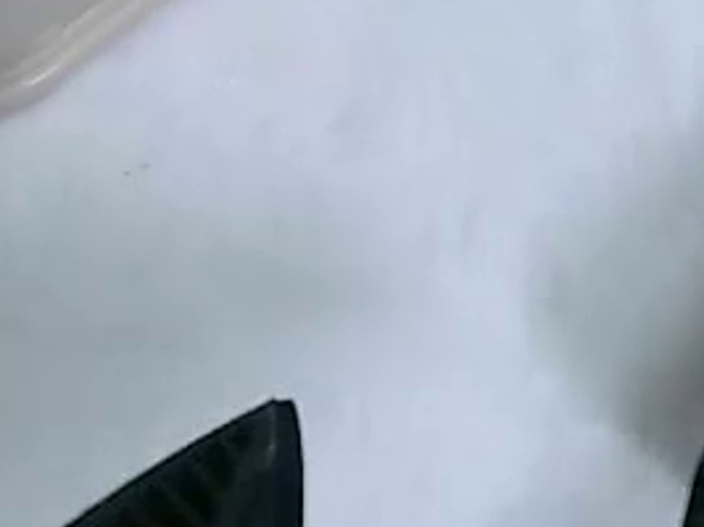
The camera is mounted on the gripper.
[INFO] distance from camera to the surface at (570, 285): 18 centimetres
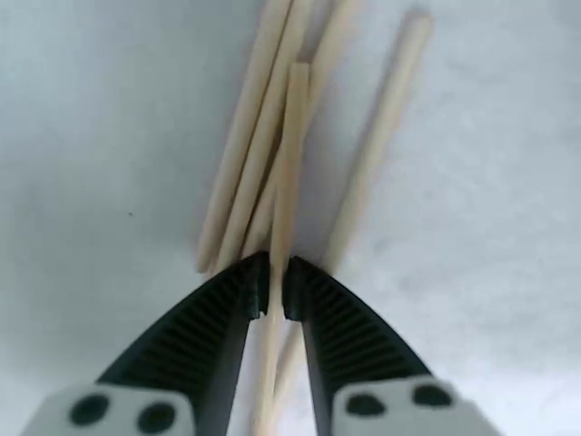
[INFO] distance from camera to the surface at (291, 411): 16 centimetres
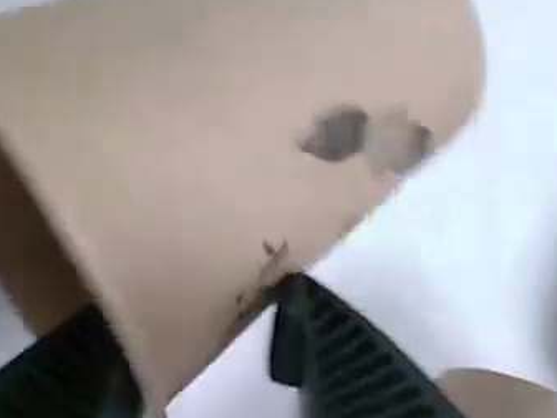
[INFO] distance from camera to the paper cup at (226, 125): 11 centimetres
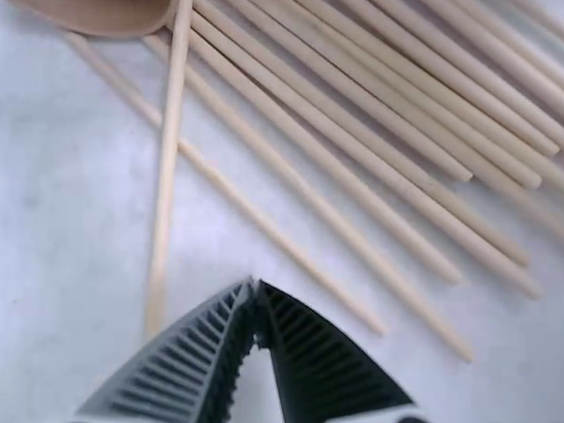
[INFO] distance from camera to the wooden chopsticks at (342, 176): 14 centimetres
